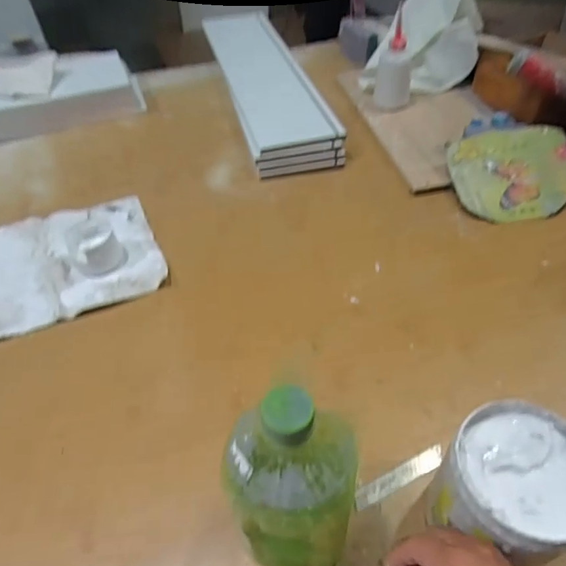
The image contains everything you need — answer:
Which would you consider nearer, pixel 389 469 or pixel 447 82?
pixel 389 469

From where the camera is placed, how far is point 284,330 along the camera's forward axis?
1.810ft

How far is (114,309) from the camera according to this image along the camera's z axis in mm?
581

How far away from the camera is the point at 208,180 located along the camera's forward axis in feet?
2.432

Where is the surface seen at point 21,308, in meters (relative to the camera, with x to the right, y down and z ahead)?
(-0.321, 0.031, 0.582)

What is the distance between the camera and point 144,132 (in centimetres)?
86.5

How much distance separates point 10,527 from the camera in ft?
1.384

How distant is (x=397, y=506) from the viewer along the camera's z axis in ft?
1.372

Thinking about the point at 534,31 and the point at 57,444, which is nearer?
the point at 57,444

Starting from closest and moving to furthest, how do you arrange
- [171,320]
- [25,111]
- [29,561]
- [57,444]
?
[29,561] → [57,444] → [171,320] → [25,111]

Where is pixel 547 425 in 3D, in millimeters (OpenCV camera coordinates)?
(197, 106, 347)

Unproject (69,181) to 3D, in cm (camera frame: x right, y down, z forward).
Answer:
(-35.9, -17.0, 79.5)

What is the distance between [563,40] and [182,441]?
0.904 m

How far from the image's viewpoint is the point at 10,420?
1.613 feet

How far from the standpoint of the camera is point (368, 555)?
39.2 centimetres

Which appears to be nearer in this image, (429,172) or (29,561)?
(29,561)

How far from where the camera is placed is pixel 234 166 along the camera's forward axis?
764 millimetres

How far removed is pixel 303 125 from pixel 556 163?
0.385 metres

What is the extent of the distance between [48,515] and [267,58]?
0.850 metres

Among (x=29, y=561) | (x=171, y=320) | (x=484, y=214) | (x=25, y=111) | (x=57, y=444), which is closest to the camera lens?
(x=29, y=561)

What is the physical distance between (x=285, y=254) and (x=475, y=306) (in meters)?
0.248

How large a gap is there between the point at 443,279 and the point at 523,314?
4.00 inches

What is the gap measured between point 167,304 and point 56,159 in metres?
0.412
